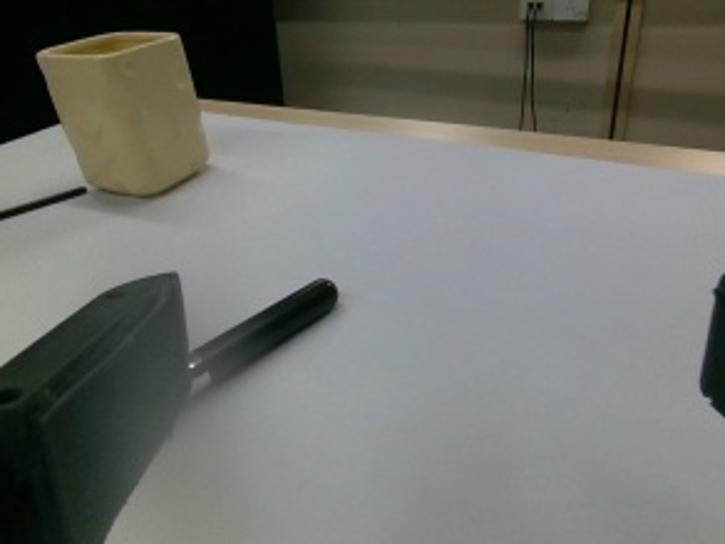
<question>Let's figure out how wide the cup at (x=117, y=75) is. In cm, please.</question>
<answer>Best guess: 10 cm.</answer>
